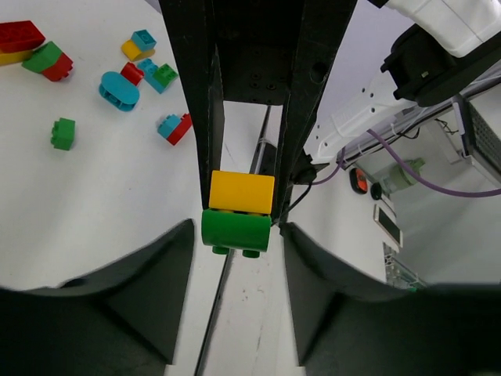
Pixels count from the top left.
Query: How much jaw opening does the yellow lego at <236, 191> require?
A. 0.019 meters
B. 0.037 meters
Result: A
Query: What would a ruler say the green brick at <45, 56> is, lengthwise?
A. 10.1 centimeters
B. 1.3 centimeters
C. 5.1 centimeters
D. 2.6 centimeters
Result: C
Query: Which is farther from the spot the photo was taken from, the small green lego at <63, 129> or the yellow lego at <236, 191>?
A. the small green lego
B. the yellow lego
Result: A
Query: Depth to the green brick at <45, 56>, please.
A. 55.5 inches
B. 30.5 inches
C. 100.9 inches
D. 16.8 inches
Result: D
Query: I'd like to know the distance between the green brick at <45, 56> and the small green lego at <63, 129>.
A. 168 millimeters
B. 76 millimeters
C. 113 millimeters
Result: C
